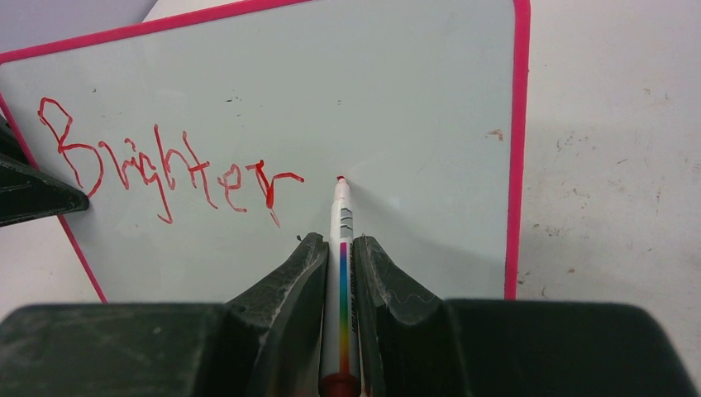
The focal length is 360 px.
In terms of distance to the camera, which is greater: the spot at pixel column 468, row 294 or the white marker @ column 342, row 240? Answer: the spot at pixel column 468, row 294
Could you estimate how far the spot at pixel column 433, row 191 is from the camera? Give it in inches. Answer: around 7.1 in
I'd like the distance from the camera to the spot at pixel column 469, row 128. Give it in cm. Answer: around 16.4 cm
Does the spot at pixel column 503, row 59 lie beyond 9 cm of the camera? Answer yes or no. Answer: yes
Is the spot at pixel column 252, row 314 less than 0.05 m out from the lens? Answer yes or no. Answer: no
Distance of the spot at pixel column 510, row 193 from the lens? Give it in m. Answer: around 0.169 m
